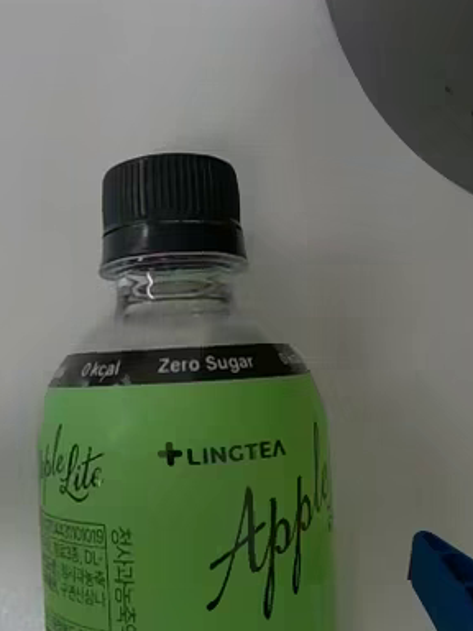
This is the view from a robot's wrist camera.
In camera coordinates, the bottle at (194, 584) has a depth of 0.11 meters.
Judging by eye, the cap at (169, 209) is 0.13 meters from the camera.
In this image, the depth of the point at (462, 222) is roughly 0.19 meters.
The extra depth of the point at (394, 367) over the point at (76, 408) is 0.06 meters.
A straight line from the bottle at (194, 584) to the cap at (169, 209) would be 0.07 meters long.
The photo places the point at (35, 403) at a depth of 0.17 meters.
